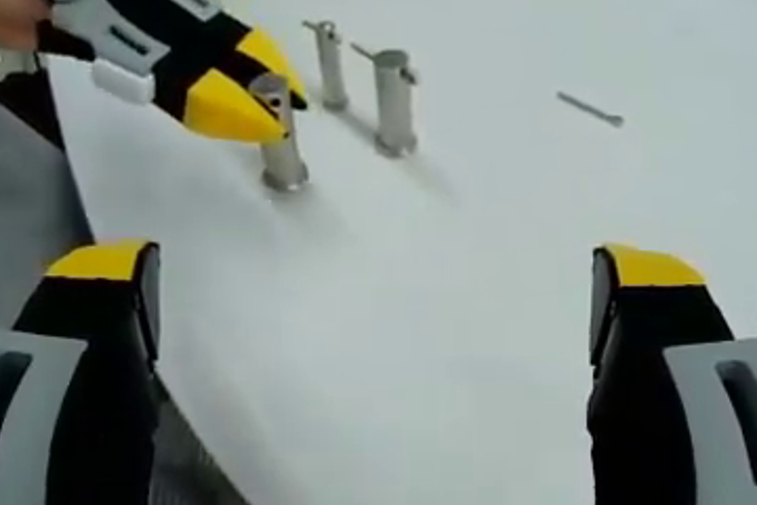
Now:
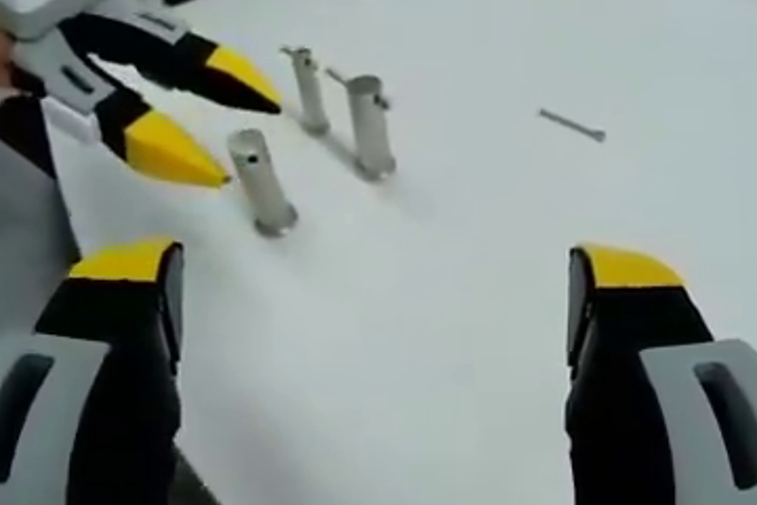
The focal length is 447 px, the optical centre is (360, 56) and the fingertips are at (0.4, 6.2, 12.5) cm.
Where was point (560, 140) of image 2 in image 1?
[577, 124]
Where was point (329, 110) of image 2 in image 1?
[350, 85]
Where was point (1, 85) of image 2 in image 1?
[24, 51]
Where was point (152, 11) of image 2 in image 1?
out of view
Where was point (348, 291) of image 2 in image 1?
[367, 264]
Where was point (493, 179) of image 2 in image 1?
[512, 160]
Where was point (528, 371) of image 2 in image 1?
[546, 354]
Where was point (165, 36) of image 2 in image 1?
[194, 10]
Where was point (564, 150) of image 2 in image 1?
[581, 134]
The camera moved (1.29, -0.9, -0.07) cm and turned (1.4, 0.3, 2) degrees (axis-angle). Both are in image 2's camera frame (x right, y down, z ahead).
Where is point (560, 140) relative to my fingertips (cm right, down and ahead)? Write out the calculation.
In image 1: (577, 124)
Lens distortion: too large to triangulate
Depth by eye ≈ 26.8 cm
Right of the camera ≈ 13.0 cm
Down from the camera ≈ 5.5 cm
From the fingertips = (right, down, depth) - fingertips = (13.0, 5.5, 26.8) - (0.4, 6.2, 12.5) = (12.6, -0.7, 14.3) cm
Between the fingers? no
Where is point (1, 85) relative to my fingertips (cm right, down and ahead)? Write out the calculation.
In image 1: (24, 51)
Lens distortion: too large to triangulate
Depth by eye ≈ 21.4 cm
Right of the camera ≈ -22.7 cm
Down from the camera ≈ 1.8 cm
From the fingertips = (right, down, depth) - fingertips = (-22.7, 1.8, 21.4) - (0.4, 6.2, 12.5) = (-23.1, -4.4, 8.9) cm
Between the fingers? no
